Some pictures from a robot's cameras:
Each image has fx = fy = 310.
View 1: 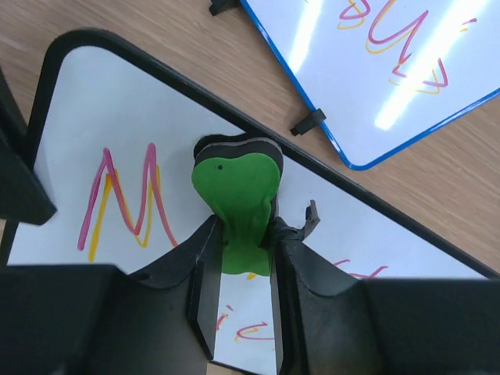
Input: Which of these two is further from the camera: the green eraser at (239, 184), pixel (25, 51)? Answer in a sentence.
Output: Pixel (25, 51) is deeper.
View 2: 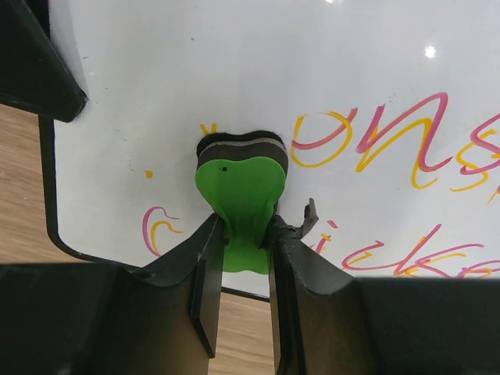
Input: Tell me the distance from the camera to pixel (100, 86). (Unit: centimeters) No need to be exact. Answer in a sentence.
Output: The camera is 12 cm from pixel (100, 86).
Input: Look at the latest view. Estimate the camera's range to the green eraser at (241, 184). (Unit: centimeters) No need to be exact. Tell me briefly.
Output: Approximately 12 cm.
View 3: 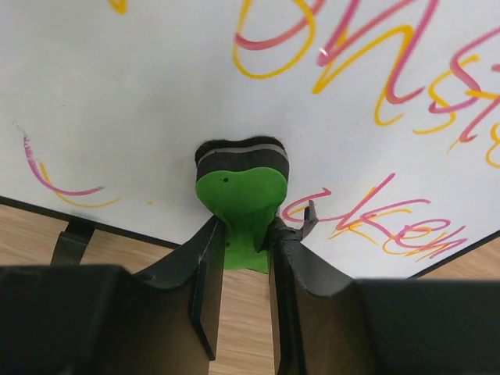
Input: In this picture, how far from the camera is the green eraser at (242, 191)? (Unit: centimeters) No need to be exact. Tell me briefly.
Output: Roughly 12 cm from the viewpoint.
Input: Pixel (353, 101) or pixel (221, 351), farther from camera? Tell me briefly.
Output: Pixel (221, 351), by depth.
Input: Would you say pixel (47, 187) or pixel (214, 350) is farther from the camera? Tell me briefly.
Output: Pixel (47, 187).
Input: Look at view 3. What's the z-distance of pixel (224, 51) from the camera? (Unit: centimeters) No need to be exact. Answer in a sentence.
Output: It's about 10 cm away.
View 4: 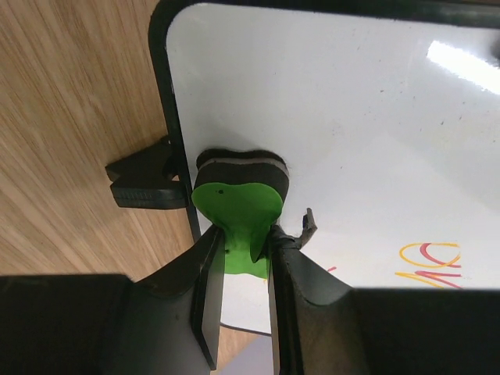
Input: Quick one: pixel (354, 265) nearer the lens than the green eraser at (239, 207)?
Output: No
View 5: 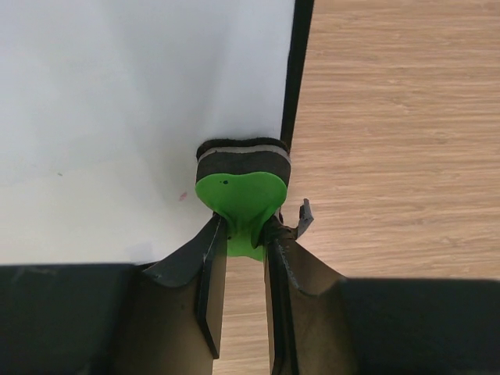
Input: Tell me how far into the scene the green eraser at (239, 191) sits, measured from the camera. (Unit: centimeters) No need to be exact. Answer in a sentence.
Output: Its depth is about 12 cm.
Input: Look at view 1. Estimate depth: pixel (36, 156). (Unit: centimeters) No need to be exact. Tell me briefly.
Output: 14 cm from the camera.
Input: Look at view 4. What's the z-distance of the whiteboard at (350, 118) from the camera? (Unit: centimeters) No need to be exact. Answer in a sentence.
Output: Its depth is about 10 cm.
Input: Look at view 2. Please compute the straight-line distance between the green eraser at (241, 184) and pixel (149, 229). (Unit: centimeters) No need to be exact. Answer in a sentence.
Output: That's roughly 7 cm.
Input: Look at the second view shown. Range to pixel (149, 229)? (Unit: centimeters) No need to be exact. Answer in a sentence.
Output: The camera is 17 cm from pixel (149, 229).
